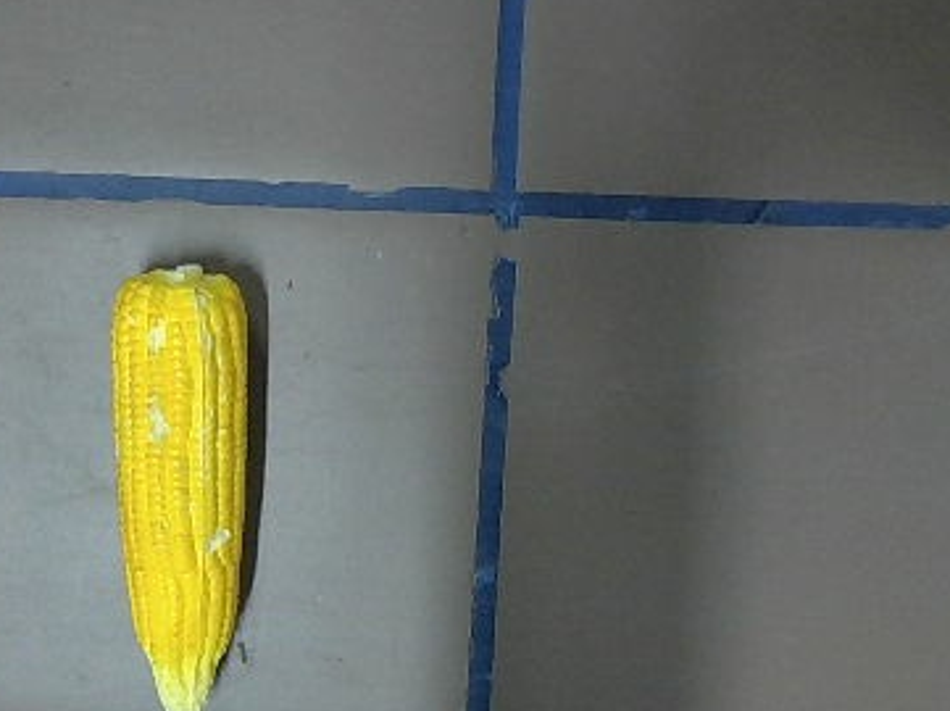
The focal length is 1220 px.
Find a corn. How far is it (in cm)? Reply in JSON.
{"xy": [177, 343], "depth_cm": 44.5}
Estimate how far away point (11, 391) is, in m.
0.497
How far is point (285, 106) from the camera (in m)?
0.475
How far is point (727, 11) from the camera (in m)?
0.470
